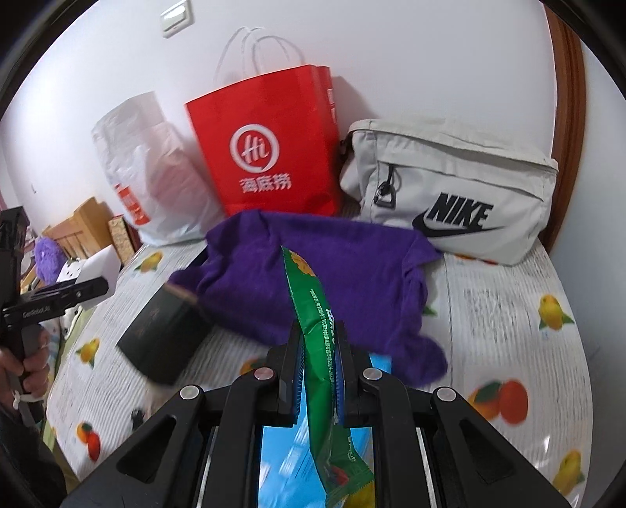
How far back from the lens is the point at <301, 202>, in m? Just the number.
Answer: 0.402
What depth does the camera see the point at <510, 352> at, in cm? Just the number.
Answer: 20.3
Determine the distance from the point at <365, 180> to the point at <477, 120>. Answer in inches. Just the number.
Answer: 10.8
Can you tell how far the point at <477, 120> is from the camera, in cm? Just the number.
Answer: 32.2
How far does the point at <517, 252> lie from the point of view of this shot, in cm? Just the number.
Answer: 27.7
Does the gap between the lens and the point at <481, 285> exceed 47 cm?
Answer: No
